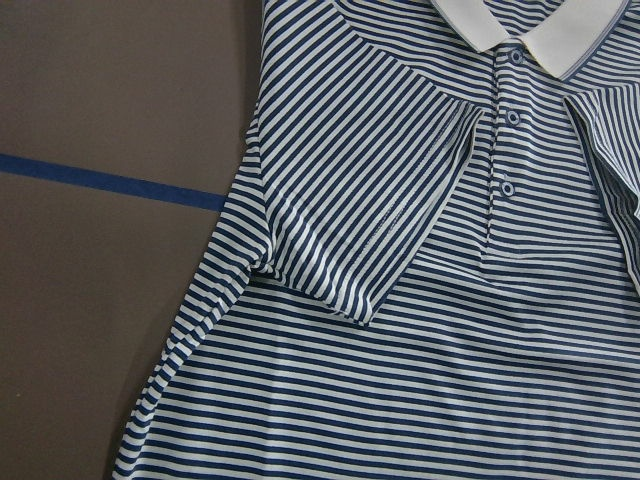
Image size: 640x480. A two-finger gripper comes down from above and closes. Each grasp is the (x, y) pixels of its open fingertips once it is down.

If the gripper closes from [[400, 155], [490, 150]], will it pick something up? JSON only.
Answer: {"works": false, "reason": "slips"}

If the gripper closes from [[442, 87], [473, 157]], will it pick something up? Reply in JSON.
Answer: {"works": false, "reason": "slips"}

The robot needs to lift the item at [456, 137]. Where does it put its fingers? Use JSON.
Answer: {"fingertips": [[431, 133], [485, 132]]}

